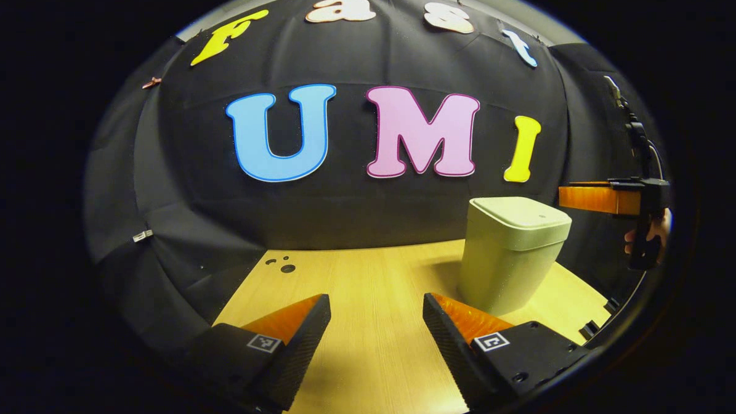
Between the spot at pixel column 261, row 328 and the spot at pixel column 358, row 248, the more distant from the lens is the spot at pixel column 358, row 248.
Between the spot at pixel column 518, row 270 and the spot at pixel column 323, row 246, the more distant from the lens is the spot at pixel column 323, row 246.
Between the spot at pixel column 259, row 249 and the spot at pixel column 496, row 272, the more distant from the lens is the spot at pixel column 259, row 249.
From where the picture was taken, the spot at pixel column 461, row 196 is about 62.4cm away.
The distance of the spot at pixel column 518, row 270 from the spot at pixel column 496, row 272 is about 4.7cm.
